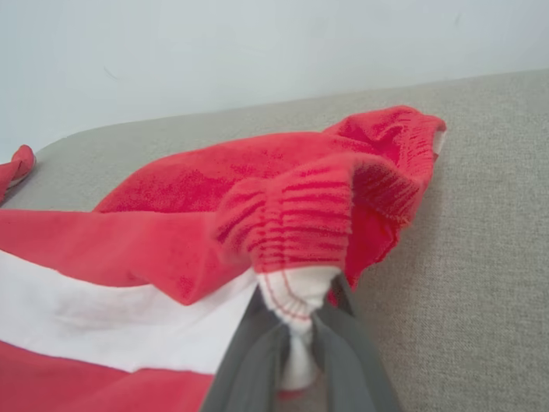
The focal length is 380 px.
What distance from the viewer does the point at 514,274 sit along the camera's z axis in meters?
0.152

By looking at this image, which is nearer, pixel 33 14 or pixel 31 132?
pixel 33 14

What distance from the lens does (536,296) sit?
14.2 cm

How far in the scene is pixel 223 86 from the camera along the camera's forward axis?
60.7 cm

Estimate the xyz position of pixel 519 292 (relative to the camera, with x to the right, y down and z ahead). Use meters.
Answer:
(0.101, 0.036, 0.146)

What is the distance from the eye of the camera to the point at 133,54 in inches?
24.91

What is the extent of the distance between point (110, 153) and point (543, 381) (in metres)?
0.379

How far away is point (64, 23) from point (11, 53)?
0.176m

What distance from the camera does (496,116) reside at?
23.3cm

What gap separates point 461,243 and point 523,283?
32 millimetres

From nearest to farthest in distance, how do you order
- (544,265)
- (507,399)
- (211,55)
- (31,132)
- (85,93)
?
(507,399) → (544,265) → (211,55) → (85,93) → (31,132)

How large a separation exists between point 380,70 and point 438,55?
0.073 metres

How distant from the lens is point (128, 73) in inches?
26.24

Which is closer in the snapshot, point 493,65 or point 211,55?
point 493,65

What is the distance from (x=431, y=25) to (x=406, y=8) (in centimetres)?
3.4

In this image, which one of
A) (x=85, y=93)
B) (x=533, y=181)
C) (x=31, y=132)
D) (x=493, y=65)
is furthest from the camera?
(x=31, y=132)

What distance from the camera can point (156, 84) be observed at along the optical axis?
2.168 ft

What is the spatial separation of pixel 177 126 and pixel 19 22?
1.660ft

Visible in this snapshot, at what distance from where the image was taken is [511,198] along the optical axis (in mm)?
179

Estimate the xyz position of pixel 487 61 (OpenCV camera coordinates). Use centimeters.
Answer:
(25.0, -17.0, 42.7)

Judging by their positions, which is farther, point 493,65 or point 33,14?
point 33,14

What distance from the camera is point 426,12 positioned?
418 mm

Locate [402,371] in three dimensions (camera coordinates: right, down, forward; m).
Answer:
(0.050, 0.065, 0.143)
